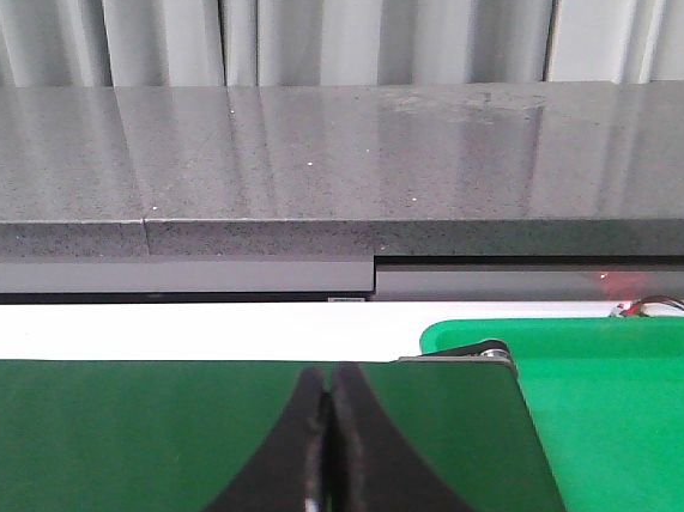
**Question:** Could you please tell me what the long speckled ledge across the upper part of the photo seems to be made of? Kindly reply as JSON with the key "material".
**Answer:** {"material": "polished stone, or something made to look like it"}

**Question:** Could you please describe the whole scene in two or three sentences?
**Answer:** A dark gripper points into the view from the bottom, in front of a dark green flat surface with a brighter green area to its right. A small black and silvery object sits where the two meet, and there is a reddish glow near some thin wires at the right edge. Behind them are white panels, a shiny grey speckled ledge and a pale ribbed backdrop.

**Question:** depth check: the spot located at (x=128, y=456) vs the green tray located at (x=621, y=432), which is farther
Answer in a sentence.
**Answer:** That would be the green tray.

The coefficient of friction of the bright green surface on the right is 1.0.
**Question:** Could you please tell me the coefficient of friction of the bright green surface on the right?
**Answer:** The coefficient of friction of the bright green surface is 1.0.

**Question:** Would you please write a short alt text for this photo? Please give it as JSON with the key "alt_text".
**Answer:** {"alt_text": "View past a dark gripper towards green surfaces, with a grey ledge and a pale ribbed backdrop behind them."}

